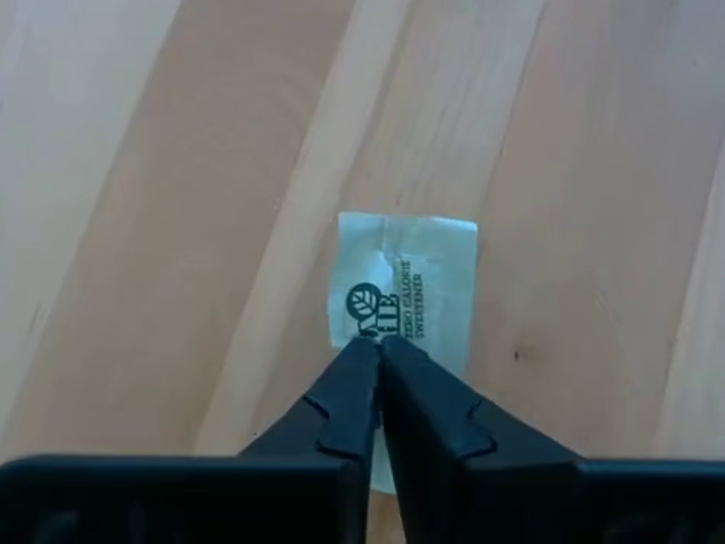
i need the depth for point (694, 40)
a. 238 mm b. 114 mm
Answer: b
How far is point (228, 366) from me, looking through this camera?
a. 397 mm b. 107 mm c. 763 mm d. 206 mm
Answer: b
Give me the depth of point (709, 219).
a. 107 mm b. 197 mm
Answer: a
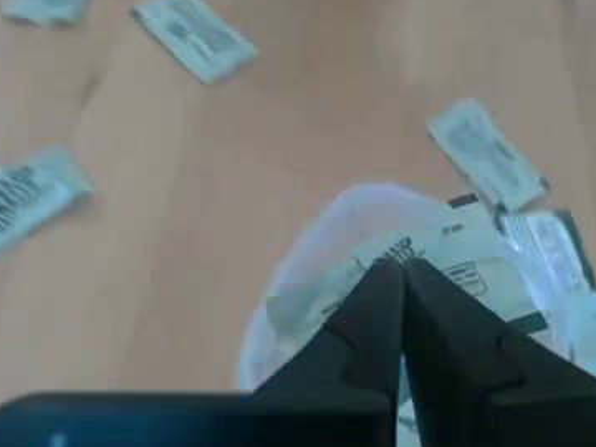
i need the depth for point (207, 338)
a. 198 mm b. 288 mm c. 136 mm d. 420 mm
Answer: a
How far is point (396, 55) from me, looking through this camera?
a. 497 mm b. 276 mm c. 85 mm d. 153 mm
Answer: b
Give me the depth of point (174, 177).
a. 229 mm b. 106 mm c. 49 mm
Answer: a
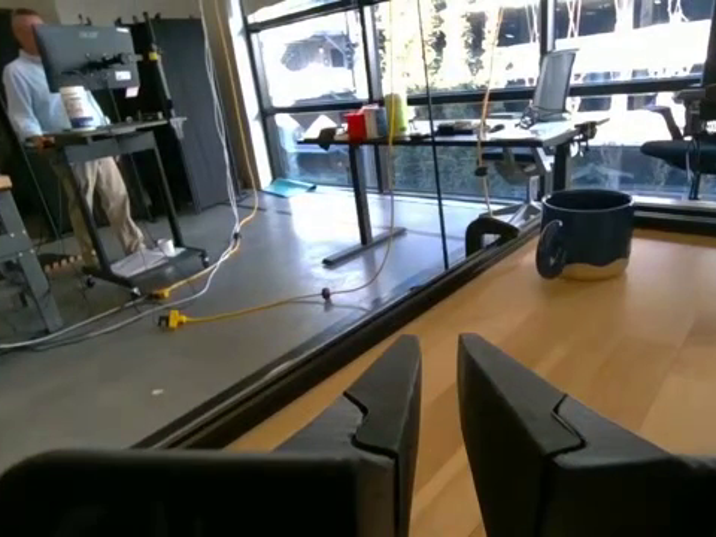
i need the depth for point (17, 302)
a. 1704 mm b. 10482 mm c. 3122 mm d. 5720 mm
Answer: c
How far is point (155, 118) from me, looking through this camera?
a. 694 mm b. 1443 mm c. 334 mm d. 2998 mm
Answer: d
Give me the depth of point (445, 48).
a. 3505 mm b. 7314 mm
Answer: a
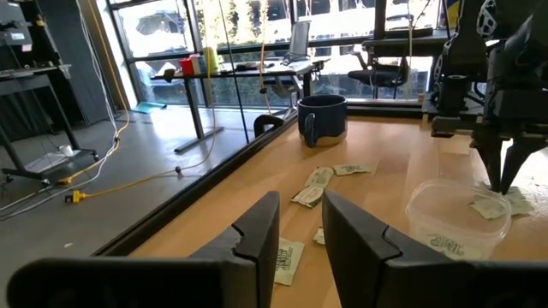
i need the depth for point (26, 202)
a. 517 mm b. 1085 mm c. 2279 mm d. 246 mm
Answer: c
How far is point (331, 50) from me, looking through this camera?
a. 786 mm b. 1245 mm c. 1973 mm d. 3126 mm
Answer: d
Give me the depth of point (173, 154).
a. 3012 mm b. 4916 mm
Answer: a
